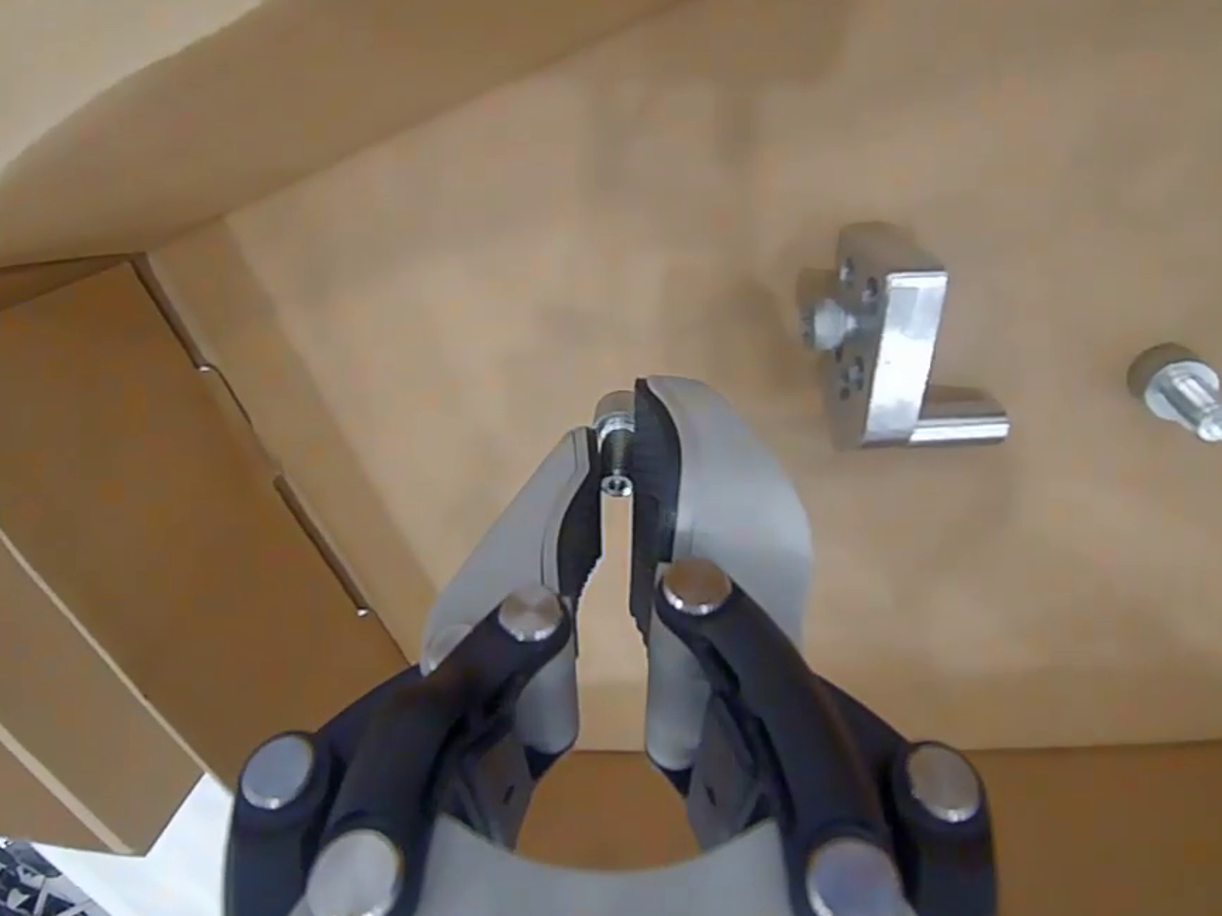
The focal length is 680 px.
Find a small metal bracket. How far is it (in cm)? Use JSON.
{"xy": [873, 320], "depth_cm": 11.8}
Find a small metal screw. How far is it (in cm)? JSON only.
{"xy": [1179, 388], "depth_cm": 12.2}
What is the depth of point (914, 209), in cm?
12.6
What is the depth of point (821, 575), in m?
0.169
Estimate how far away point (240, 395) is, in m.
0.189
